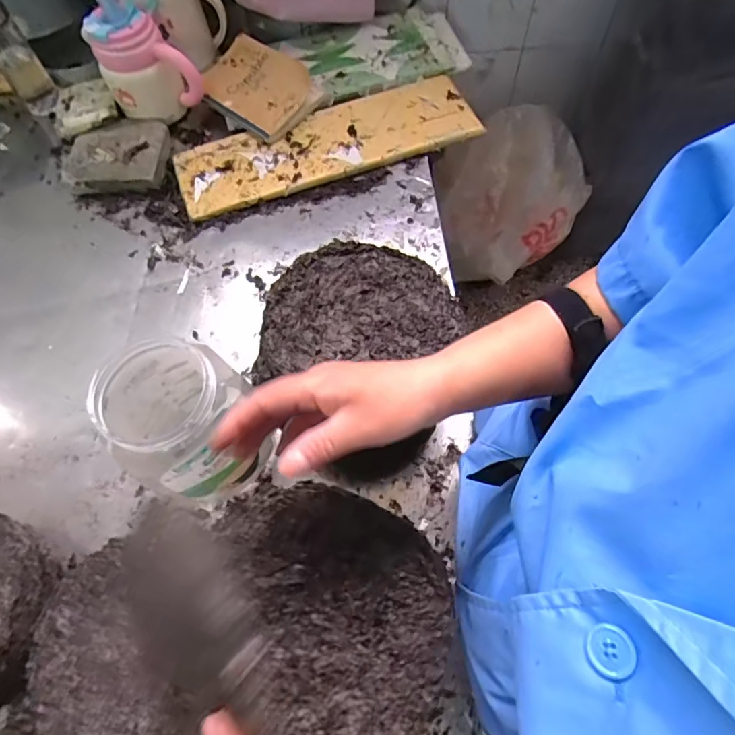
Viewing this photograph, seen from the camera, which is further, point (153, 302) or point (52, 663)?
point (153, 302)

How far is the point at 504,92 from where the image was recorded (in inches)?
44.91

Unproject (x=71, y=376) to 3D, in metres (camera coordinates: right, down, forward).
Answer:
(-0.403, 0.012, 0.713)

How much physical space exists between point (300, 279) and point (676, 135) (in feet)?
3.466

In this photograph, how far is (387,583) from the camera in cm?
38.7

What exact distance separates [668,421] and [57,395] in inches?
28.62

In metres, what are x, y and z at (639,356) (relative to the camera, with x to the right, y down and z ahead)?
(0.137, -0.006, 0.255)

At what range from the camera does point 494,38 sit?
3.595 feet

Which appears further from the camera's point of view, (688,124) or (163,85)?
(688,124)

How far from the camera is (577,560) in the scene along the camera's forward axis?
23.2cm

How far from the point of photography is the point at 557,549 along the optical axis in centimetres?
23.9

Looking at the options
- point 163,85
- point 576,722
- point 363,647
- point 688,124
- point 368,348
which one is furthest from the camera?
point 688,124

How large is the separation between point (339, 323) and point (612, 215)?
42.53 inches

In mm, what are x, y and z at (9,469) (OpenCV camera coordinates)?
(-448, 128, 658)

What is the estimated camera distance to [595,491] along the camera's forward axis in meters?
0.230

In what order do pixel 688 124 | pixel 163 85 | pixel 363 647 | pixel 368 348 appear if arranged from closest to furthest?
pixel 363 647
pixel 368 348
pixel 163 85
pixel 688 124

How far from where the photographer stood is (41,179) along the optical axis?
853mm

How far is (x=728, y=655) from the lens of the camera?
17.0cm

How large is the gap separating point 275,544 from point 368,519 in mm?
73

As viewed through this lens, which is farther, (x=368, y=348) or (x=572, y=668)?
(x=368, y=348)

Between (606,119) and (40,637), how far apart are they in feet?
4.465

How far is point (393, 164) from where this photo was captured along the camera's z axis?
0.824 metres

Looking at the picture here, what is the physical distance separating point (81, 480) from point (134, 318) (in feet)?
0.762
